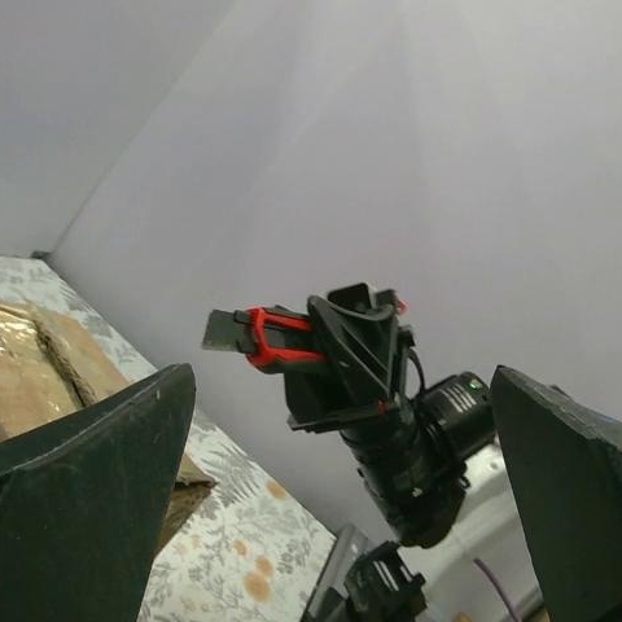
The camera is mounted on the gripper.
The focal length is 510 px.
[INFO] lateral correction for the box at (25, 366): left
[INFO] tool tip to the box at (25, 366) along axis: 76 mm
